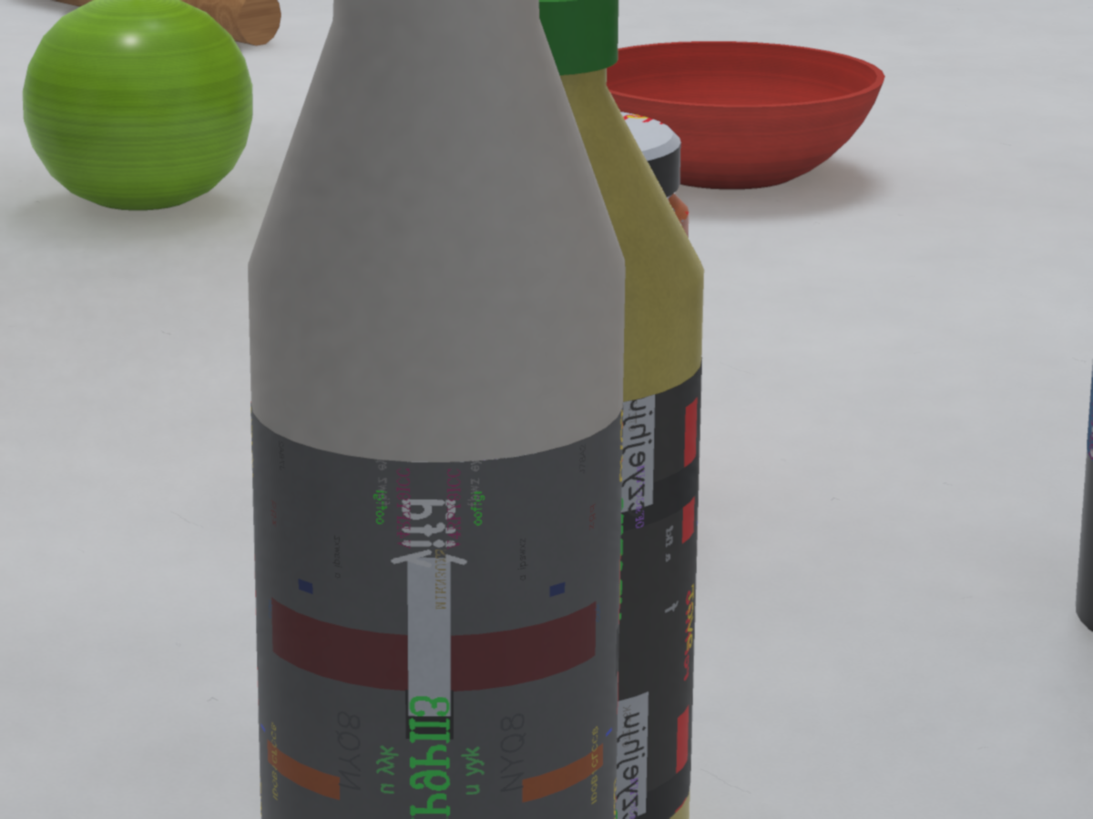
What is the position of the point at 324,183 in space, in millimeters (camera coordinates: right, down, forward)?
(-34, -34, 440)

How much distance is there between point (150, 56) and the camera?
98.4 centimetres

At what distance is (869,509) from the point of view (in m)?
0.75

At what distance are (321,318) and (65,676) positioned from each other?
0.756 feet

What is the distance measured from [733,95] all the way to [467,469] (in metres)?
0.70

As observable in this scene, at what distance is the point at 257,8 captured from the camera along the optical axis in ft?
4.22

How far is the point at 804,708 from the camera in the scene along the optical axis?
2.074 feet

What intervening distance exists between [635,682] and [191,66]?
50.7 cm

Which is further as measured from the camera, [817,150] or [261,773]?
[817,150]

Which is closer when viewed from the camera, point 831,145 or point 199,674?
point 199,674

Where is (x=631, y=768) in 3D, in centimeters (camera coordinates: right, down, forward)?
(1.6, 6.6, 53.6)

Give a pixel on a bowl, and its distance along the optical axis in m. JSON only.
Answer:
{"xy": [746, 131], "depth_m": 1.025}

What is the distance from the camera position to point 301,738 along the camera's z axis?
0.47 metres

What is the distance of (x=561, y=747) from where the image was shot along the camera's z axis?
1.525 feet

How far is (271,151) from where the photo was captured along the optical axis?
1.11 metres

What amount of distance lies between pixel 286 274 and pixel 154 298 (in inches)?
19.20

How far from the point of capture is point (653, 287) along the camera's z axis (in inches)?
20.09

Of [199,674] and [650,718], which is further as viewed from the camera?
[199,674]
